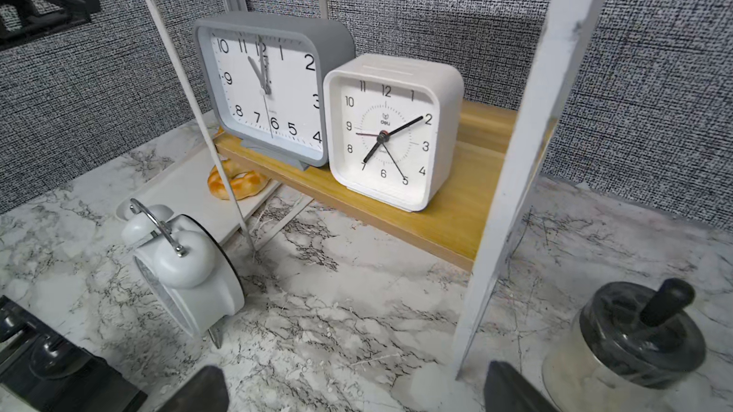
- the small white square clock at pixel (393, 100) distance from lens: 204 millimeters
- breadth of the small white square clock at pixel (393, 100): 91 millimeters
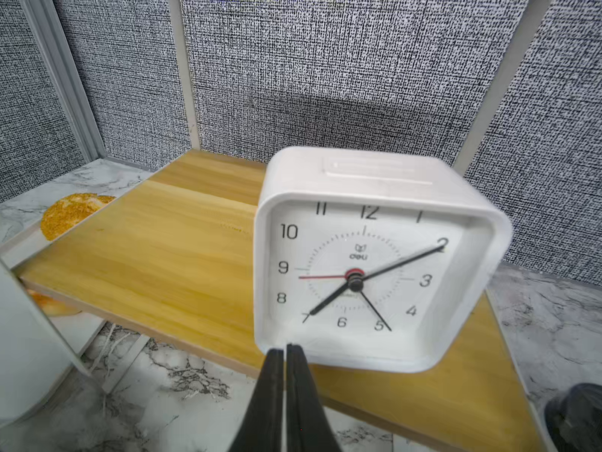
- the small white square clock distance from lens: 97 millimeters
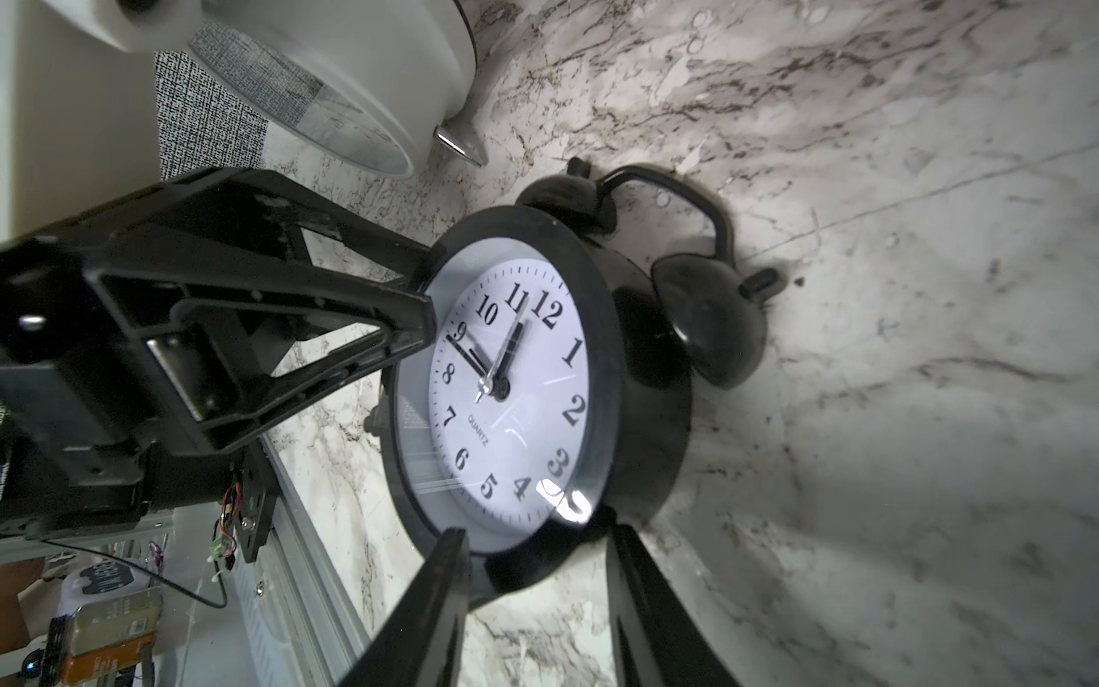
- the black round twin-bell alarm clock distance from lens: 109 millimeters
